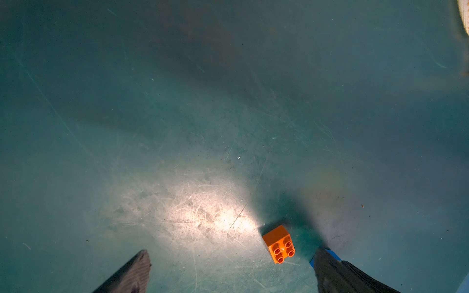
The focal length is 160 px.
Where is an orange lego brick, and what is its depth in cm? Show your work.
Pixel: (277, 239)
Endpoints: (273, 230), (286, 257)
Size in pixels = √((286 − 273)² + (257 − 230)²) = 30 px
True size ≈ 3.9 cm
Distance from the camera = focal length × true size ÷ size in pixels = 160 × 3.9 ÷ 30 = 20.8 cm
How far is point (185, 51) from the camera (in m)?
0.142
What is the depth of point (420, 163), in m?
0.265
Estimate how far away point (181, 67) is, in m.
0.144
